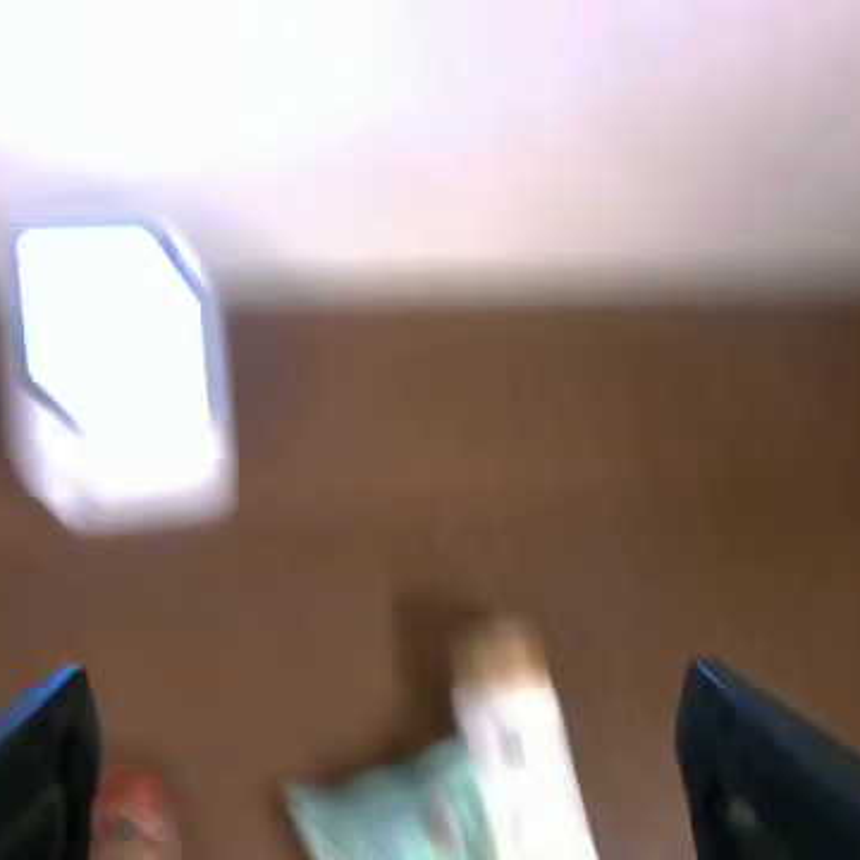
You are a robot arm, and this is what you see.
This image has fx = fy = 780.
Prompt: How far ahead of your fingertips is the green packet, counting only the way the gripper faces, in cm?
Response: 16.4 cm forward.

Prompt: How far sideways must you move the gripper to be aligned with the green packet, in cm?
Response: Estimate: 0.5 cm right.

Prompt: Give the vertical distance between the gripper's pointing direction and the green packet in the hand-mounted camera view. I need it in cm.
Response: That's 23.2 cm down, gripper frame.

